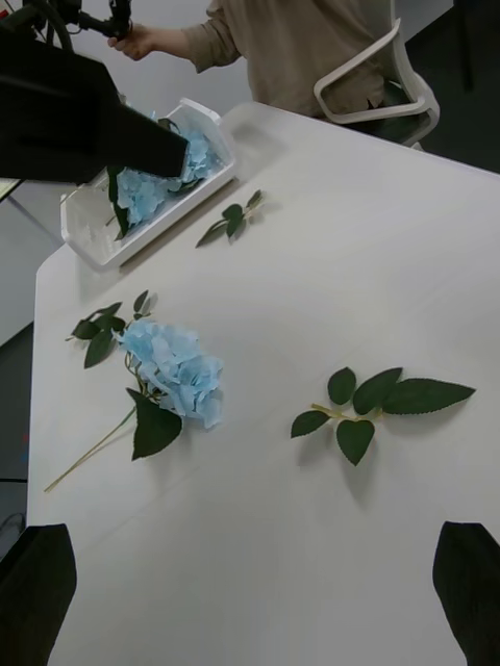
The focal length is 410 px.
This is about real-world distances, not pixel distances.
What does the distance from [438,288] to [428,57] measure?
8.315 ft

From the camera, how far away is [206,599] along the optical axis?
353mm

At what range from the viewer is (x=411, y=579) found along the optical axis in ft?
0.95

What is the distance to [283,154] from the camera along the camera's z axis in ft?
2.53

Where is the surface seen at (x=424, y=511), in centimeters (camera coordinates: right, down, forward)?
(13.7, 13.6, 31.0)

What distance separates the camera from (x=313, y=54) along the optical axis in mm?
989

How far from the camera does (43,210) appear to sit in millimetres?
2129

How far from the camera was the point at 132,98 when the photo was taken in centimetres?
213.3

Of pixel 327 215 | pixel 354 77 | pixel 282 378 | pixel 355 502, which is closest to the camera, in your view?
pixel 355 502

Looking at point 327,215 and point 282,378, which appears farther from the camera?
point 327,215

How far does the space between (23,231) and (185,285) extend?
1951 mm

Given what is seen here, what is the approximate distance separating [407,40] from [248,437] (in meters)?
2.91

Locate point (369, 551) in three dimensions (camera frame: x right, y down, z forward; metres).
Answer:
(0.096, 0.167, 0.313)

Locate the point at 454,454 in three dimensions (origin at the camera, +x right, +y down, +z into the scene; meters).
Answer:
(0.167, 0.095, 0.323)

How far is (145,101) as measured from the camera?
216.3 cm

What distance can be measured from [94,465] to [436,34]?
2988 mm

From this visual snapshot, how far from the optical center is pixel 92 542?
45.5 cm

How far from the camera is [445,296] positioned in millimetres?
413

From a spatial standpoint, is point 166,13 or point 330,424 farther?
point 166,13

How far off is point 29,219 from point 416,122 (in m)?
1.92

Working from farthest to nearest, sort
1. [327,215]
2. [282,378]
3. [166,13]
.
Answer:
[166,13] > [327,215] > [282,378]

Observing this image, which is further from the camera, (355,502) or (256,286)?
(256,286)

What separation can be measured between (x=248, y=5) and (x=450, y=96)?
1.45m
